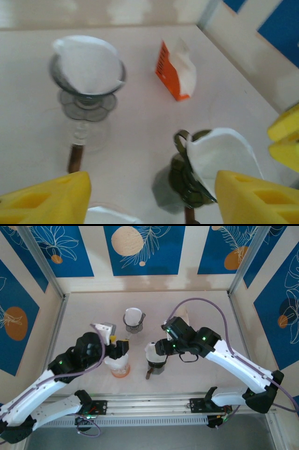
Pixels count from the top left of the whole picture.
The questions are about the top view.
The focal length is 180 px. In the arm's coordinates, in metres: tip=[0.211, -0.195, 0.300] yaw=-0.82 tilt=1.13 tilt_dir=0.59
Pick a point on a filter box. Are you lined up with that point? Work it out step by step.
Filter box: pixel (168, 70)
Going straight down, the gripper lands at: (118, 214)
Offset right in the image ~ 0.119 m
Offset up in the image ~ 0.373 m
Image right, in the arm's axes = (cos(yaw), sin(yaw)) = (cos(-0.82), sin(-0.82)) = (0.682, -0.731)
Image up, in the arm's axes = (-sin(yaw), cos(yaw)) = (0.731, 0.682)
Move = offset right * image right + offset up * image up = 0.119 * (0.682, -0.731) + 0.373 * (0.731, 0.682) = (0.354, 0.167) m
Target = tip + move = (0.211, -0.195) + (0.354, 0.167) = (0.565, -0.028) m
Length of the move = sqrt(0.354**2 + 0.167**2) = 0.391 m
Lined up (within 0.02 m)? 0.391 >= 0.02, so no
